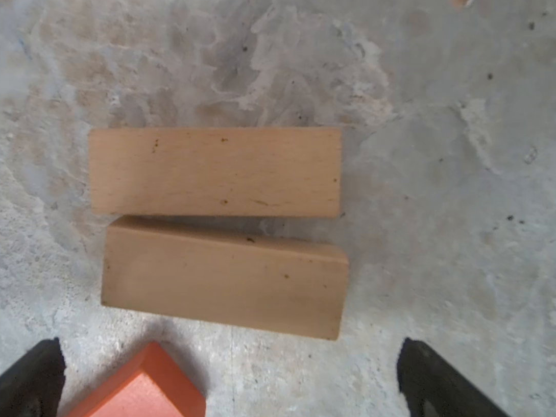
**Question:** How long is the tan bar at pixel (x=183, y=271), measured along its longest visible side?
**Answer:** 75 millimeters.

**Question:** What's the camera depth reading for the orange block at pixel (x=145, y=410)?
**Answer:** 112 millimeters.

